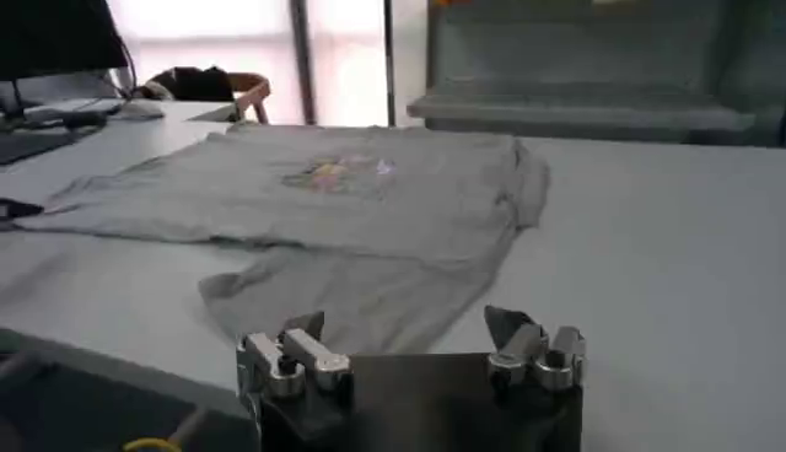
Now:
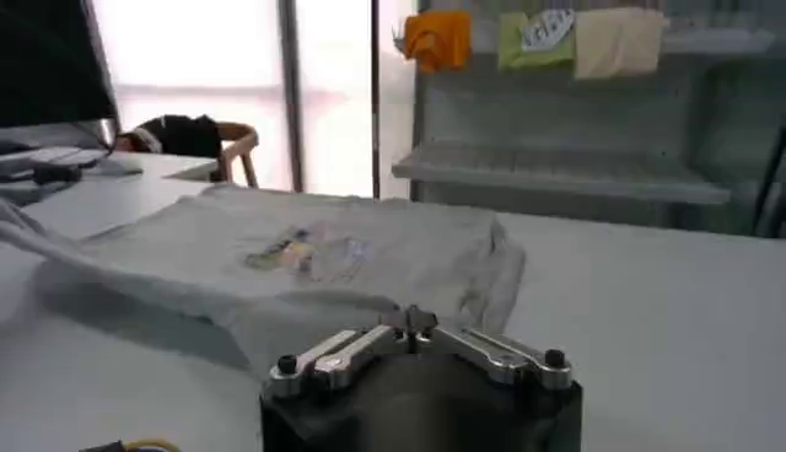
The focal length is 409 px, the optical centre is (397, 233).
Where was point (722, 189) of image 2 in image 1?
[747, 115]
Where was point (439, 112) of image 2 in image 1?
[452, 50]
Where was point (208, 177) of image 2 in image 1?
[227, 119]
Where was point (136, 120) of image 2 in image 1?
[148, 74]
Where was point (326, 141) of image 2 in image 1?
[337, 88]
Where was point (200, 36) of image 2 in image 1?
out of view
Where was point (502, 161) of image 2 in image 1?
[519, 97]
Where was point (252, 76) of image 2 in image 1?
[259, 23]
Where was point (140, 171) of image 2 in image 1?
[163, 115]
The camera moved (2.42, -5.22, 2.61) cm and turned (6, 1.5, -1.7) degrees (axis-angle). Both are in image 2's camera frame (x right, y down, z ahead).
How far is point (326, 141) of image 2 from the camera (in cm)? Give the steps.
In image 1: (337, 88)
Lens distortion: small
Corrected for the turn = (337, 88) rotated by (-6, -1.5, 1.7) degrees = (332, 132)
Parallax in y = 132 − 141 = -9 px, too small to triangulate
Depth ≈ 198.7 cm
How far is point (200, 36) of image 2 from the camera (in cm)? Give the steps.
In image 1: out of view, so can't triangulate
Depth ≈ 201.8 cm
